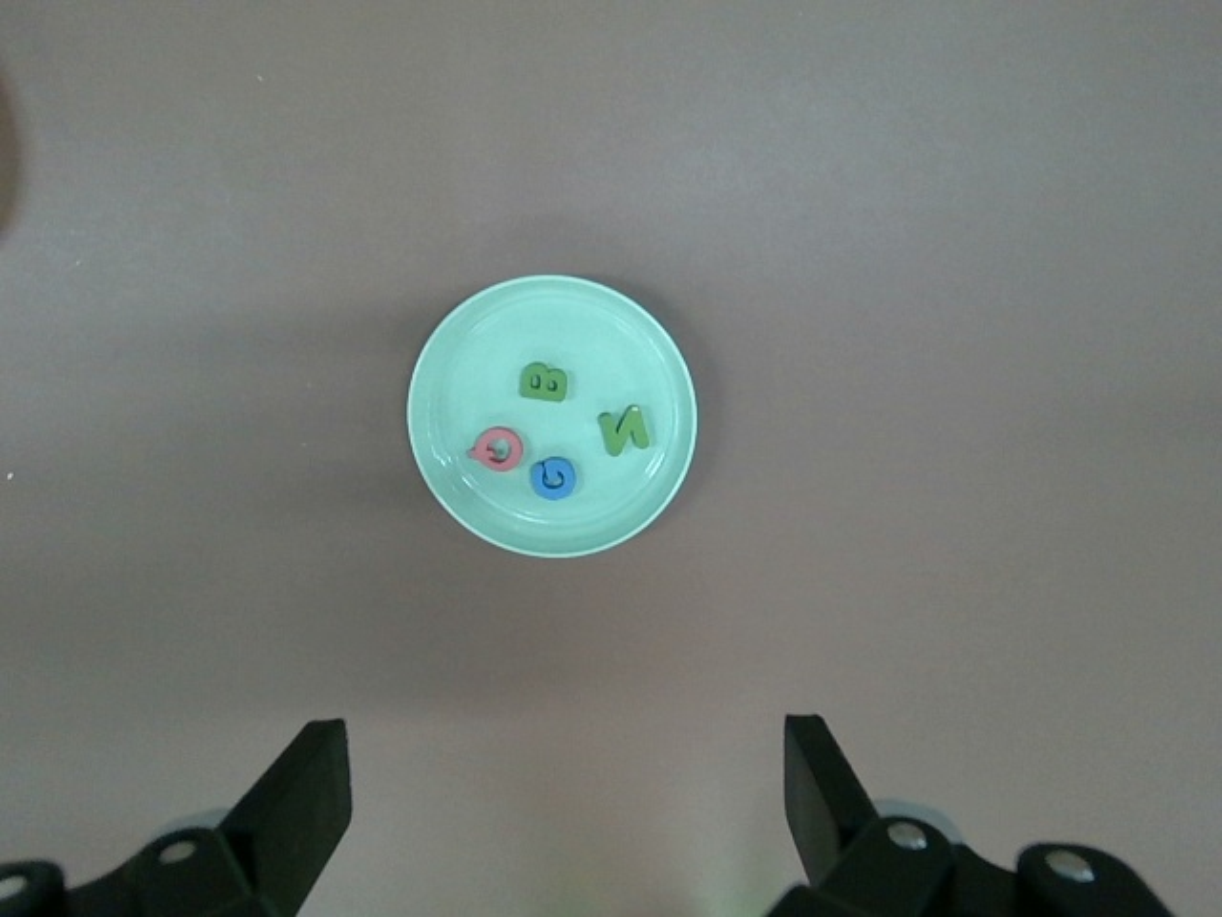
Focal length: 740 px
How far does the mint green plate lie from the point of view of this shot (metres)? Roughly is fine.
0.52
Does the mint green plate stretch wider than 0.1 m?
Yep
